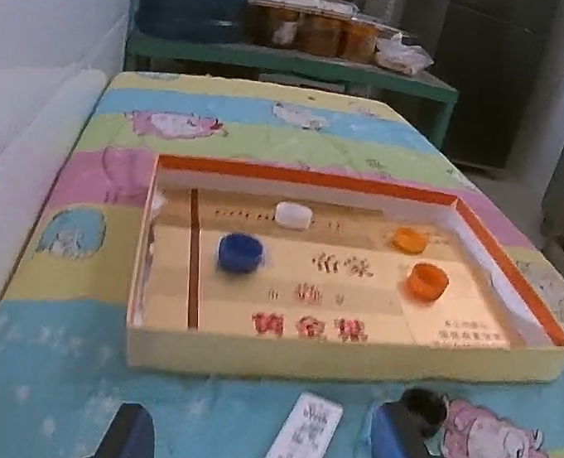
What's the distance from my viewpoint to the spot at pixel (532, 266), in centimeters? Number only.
47.8
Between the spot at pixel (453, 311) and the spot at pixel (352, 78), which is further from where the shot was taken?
spot at pixel (352, 78)
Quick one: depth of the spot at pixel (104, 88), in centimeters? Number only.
74.0
